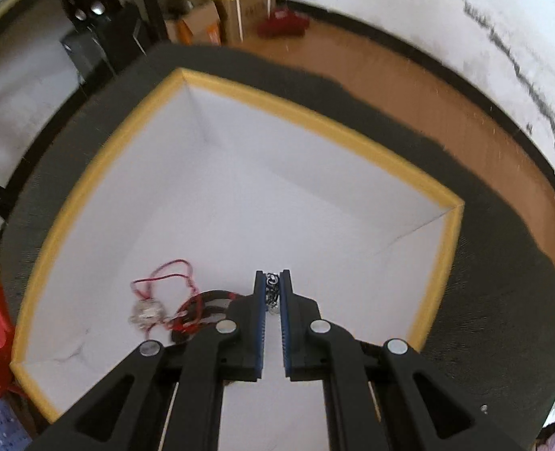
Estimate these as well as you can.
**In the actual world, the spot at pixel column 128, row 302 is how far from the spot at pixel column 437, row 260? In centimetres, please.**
27 cm

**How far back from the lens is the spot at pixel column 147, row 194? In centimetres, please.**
22 cm

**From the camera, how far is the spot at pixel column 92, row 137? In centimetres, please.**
27 cm

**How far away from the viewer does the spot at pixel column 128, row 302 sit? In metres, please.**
0.21 m

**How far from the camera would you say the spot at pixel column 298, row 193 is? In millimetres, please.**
247 mm

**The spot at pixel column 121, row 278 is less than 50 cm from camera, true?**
yes

